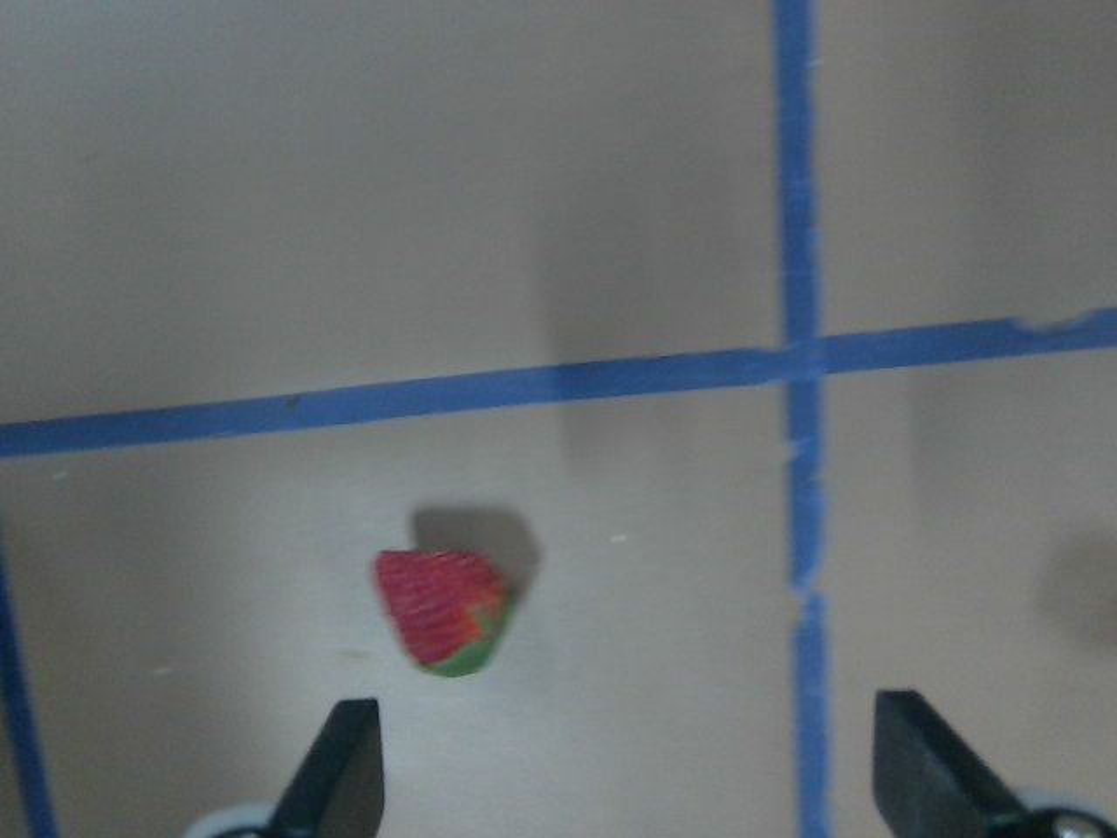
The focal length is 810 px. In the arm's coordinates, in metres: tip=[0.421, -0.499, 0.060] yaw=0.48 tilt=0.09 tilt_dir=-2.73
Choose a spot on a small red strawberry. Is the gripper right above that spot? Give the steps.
Small red strawberry: at (444, 597)
Going straight down, the gripper lands at: (629, 607)
Gap right in the image ≈ -0.048 m
Gap up in the image ≈ 0.007 m
Image right, in the arm's axes = (cos(yaw), sin(yaw)) = (cos(0.48), sin(0.48)) = (0.887, 0.462)
Image up, in the arm's axes = (-sin(yaw), cos(yaw)) = (-0.462, 0.887)
Move = gap right * image right + gap up * image up = -0.048 * (0.887, 0.462) + 0.007 * (-0.462, 0.887) = (-0.046, -0.016) m
Target = tip + move = (0.421, -0.499) + (-0.046, -0.016) = (0.375, -0.515) m
Length of the move = sqrt((-0.046)^2 + (-0.016)^2) = 0.049 m
Lined up (within 0.02 m)? 0.049 >= 0.02, so no
